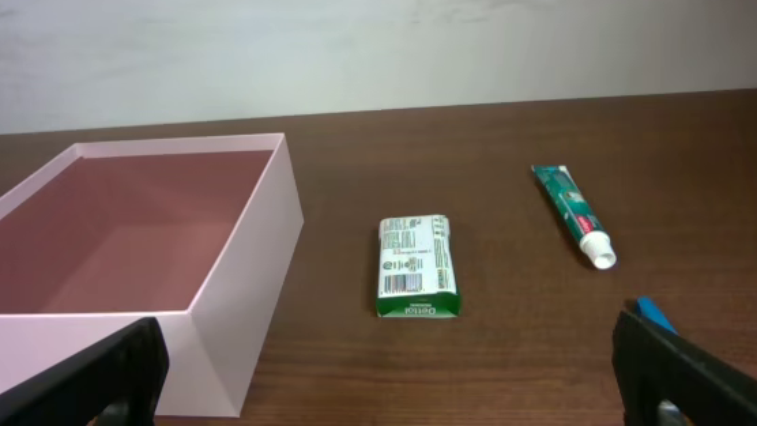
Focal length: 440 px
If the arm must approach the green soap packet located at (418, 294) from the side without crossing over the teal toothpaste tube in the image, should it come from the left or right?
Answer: left
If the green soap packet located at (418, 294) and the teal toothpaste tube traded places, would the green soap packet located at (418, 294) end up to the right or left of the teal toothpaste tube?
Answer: right
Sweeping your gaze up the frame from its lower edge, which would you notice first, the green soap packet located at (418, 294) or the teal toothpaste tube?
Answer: the green soap packet
